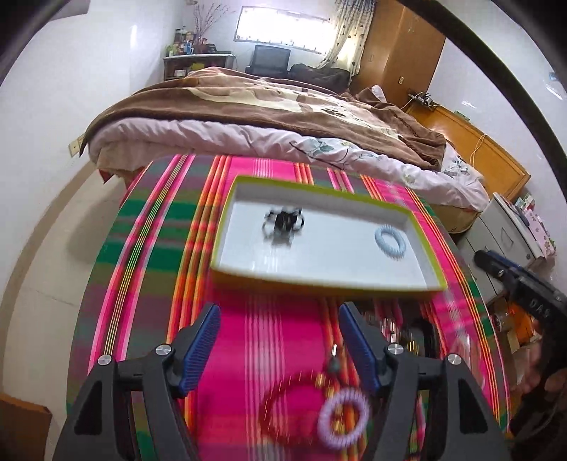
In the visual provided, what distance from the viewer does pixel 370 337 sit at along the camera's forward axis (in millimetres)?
82

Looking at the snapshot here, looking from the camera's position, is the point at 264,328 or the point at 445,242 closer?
the point at 264,328

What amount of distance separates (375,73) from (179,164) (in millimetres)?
2364

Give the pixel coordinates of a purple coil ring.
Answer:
(343,417)

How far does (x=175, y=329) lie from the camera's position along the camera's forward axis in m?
0.166

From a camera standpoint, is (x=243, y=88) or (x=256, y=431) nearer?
(x=256, y=431)

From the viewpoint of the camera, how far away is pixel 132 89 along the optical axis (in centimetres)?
115.1

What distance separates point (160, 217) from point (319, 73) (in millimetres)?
2560

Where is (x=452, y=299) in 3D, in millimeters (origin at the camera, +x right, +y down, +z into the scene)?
(266, 79, 253)

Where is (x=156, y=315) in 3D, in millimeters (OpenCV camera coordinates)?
(-114, 61, 168)

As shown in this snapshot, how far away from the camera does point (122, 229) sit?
0.216m

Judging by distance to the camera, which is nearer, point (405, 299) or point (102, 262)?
point (102, 262)

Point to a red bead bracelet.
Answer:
[284, 408]

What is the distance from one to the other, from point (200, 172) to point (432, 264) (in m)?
0.375

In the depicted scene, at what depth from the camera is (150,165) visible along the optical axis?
0.308 meters

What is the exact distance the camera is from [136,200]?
9.93 inches

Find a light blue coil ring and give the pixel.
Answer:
(389, 241)

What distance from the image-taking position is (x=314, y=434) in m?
0.129

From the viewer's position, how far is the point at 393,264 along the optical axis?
26.8 cm

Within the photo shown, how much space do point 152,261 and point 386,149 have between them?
94.9cm
